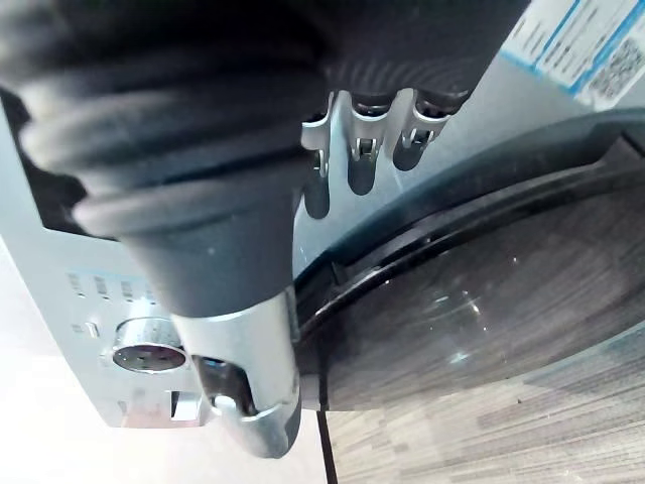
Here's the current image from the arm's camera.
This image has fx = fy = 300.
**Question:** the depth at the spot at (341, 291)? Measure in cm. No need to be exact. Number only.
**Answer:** 17

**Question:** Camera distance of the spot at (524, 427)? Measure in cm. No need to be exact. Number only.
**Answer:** 61

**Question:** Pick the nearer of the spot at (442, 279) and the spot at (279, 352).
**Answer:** spot at (279, 352)

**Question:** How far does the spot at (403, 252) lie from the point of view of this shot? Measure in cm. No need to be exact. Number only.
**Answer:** 16

